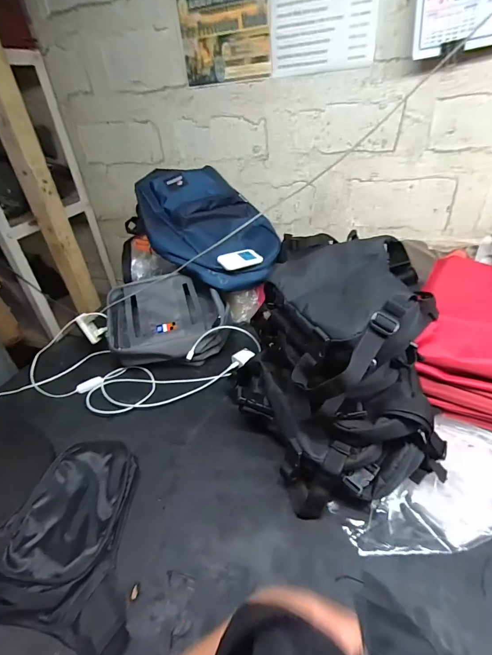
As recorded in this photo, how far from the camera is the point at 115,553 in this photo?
488mm

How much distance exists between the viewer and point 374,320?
440 millimetres

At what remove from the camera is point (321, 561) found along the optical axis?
18.47 inches

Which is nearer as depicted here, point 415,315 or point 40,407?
point 415,315

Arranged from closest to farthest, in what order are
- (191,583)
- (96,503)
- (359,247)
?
1. (191,583)
2. (96,503)
3. (359,247)

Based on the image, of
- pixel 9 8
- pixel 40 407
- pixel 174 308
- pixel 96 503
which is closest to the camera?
pixel 96 503

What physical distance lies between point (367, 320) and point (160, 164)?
3.709 feet

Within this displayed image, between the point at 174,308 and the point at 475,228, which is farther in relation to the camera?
the point at 475,228

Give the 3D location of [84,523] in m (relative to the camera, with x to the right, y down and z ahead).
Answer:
(-0.251, 0.306, 0.509)

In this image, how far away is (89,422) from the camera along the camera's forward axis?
2.349 feet

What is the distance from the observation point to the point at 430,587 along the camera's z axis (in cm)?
43.8

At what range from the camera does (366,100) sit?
1.008 m

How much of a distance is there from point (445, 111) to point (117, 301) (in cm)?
100.9

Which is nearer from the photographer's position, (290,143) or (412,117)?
(412,117)

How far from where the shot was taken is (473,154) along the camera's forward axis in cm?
99.2

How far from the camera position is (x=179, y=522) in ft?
1.743

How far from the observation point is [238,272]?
35.22 inches

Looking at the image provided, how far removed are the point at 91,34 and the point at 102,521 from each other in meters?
1.436

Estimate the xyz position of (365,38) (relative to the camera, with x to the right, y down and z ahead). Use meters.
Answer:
(0.310, -0.755, 0.948)

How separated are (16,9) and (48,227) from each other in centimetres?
65.9

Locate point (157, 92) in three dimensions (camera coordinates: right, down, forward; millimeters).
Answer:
(-300, -786, 1189)

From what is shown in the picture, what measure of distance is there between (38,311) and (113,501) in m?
0.993

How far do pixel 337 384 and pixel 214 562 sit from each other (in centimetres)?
31.7
